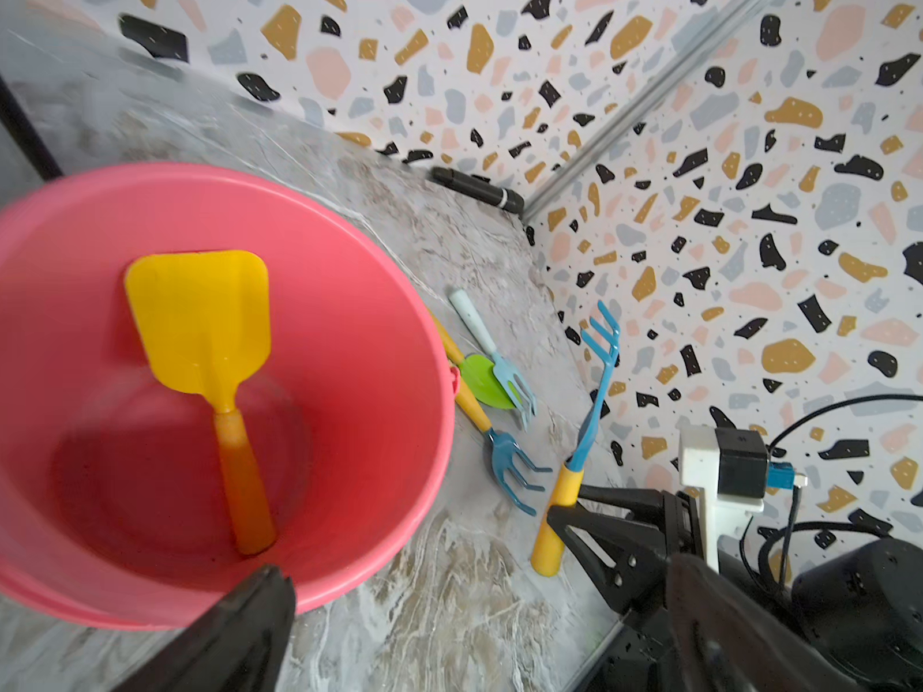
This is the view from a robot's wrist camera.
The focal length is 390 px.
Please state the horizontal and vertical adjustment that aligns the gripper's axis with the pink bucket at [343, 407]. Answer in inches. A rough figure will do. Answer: 5 inches left; 4 inches down.
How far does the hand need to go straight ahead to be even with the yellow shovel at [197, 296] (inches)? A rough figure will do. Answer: 6 inches.
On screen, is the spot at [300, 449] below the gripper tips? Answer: No.
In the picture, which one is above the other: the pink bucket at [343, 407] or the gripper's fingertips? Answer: The pink bucket at [343, 407].
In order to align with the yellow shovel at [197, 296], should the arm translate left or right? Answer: Left.
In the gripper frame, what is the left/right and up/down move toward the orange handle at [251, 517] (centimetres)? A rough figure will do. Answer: 17 centimetres left; 13 centimetres down.
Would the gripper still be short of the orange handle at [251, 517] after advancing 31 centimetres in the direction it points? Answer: No.
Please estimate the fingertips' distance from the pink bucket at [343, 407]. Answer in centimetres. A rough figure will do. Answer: 26 centimetres.
